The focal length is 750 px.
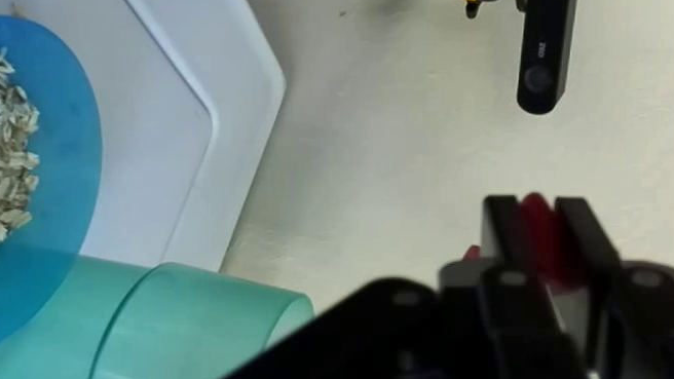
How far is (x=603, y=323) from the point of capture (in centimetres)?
12.8

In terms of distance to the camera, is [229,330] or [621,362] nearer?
[621,362]

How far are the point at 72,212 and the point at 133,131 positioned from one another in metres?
0.117

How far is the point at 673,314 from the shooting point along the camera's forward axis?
11.3 cm

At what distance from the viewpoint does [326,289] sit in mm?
636

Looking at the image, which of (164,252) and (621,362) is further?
(164,252)

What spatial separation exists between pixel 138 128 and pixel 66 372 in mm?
182

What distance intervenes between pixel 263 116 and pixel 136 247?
0.181 m

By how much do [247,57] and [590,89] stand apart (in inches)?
12.18

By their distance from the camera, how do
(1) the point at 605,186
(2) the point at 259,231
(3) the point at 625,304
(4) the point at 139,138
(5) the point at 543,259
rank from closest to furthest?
1. (3) the point at 625,304
2. (5) the point at 543,259
3. (4) the point at 139,138
4. (1) the point at 605,186
5. (2) the point at 259,231

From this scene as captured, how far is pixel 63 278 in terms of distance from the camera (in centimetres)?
31.3

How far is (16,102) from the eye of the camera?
0.307 m

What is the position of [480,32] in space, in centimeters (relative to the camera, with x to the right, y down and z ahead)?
(13.5, -14.8, 69.7)

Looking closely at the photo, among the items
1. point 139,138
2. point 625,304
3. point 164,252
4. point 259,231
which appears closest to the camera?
point 625,304

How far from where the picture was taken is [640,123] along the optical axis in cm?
63.7

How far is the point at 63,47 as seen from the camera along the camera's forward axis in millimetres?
291

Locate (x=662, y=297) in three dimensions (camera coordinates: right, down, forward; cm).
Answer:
(5.3, 1.8, 11.9)

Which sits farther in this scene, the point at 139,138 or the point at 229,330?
the point at 139,138

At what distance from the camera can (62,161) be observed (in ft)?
1.057

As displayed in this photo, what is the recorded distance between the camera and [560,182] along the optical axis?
0.631 metres

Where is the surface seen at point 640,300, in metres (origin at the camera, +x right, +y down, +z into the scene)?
(0.049, 0.018, 0.118)

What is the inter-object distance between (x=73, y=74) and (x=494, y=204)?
202mm

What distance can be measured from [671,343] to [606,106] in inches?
23.24
